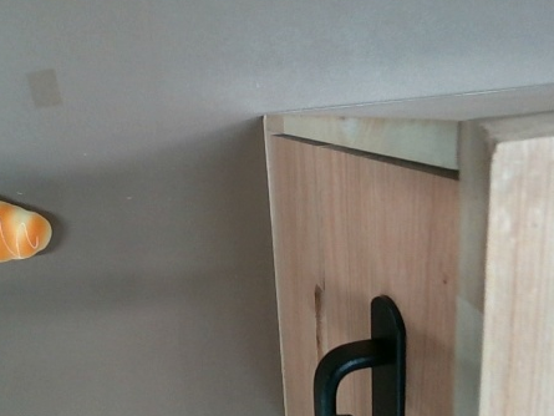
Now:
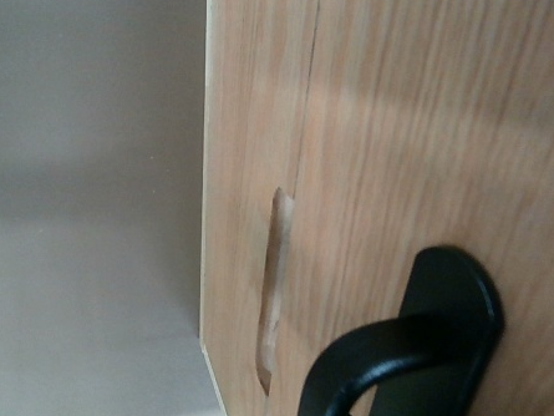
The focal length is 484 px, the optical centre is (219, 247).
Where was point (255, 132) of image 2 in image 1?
[301, 249]
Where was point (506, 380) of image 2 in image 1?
[412, 362]
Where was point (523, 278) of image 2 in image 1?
[406, 303]
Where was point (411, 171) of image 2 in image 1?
[365, 259]
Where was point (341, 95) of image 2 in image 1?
[335, 221]
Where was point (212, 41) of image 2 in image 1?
[272, 191]
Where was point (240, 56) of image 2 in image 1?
[288, 200]
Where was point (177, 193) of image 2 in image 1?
[256, 302]
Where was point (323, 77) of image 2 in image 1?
[326, 211]
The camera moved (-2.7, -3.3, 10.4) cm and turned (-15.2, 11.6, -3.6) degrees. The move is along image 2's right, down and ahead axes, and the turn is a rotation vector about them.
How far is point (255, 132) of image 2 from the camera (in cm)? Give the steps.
Match in image 1: (301, 249)
Lens distortion: small
With the camera's turn undone = (301, 249) rotated by (15.2, -11.6, 3.6) degrees = (207, 120)
Shift in x = 207 - 255 = -48 px
Pixels from centre = 207 - 219 = -12 px
Depth = (focal length * move right - pixels from centre * move ahead) / shift = (484 * (-2.7) - (-12) * 10.4) / (-48) = (-1306.8 - (-124.8)) / (-48) = -1182 / (-48) = 24.6 cm
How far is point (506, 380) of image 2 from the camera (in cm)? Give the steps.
Match in image 1: (412, 362)
Lens distortion: small
With the camera's turn undone = (412, 362) rotated by (15.2, -11.6, 3.6) degrees = (298, 236)
Shift in x = 298 - 506 = -208 px
Pixels from centre = 298 - 219 = 79 px
Depth = (focal length * move right - pixels from centre * move ahead) / shift = (484 * (-2.7) - 79 * 10.4) / (-208) = (-1306.8 - 821.6) / (-208) = -2128.4 / (-208) = 10.2 cm
